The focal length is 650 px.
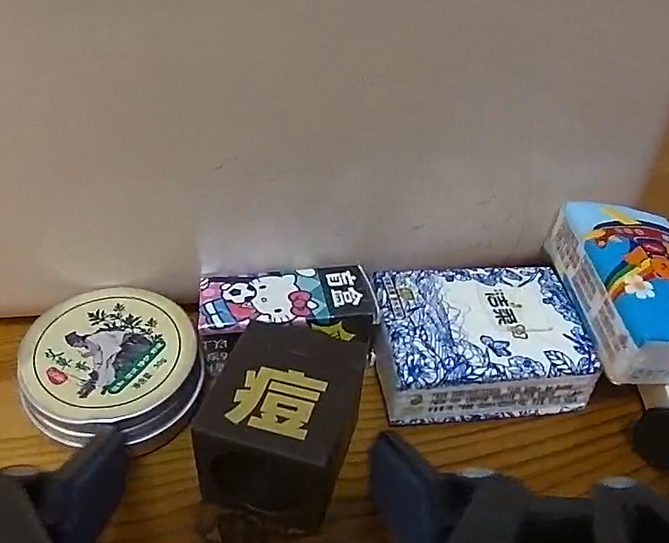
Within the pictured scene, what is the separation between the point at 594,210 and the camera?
209 millimetres

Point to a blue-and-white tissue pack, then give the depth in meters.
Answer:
(486,340), 0.184 meters

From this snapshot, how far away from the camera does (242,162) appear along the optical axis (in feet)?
0.570

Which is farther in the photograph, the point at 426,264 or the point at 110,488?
the point at 426,264

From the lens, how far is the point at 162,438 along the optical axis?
0.172 metres

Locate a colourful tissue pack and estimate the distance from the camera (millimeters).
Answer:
(648, 288), 177 millimeters

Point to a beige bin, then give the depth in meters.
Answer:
(251,92), 0.159 meters

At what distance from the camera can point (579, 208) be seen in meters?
0.208

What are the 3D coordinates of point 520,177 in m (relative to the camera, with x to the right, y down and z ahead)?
(0.060, -0.030, 0.202)

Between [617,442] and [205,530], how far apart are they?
12.5 centimetres

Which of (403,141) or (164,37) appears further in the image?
(403,141)

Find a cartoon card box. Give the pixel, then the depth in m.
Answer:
[290,298], 0.192 m

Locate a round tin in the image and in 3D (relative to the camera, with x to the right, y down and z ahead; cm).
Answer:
(111, 362), at (-6.1, 2.5, 17.1)

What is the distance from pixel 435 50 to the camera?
16.2 cm

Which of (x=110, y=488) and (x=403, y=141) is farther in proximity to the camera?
(x=403, y=141)

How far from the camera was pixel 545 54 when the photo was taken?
171 millimetres

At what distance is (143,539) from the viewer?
151mm

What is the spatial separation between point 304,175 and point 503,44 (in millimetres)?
67

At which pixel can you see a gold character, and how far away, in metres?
(277, 428), 0.144 metres

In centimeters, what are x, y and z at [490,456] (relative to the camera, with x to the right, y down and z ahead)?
(4.6, 5.2, 17.8)

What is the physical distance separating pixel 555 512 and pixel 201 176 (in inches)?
4.93

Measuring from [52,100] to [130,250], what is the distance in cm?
5.4

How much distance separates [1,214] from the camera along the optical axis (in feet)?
0.557
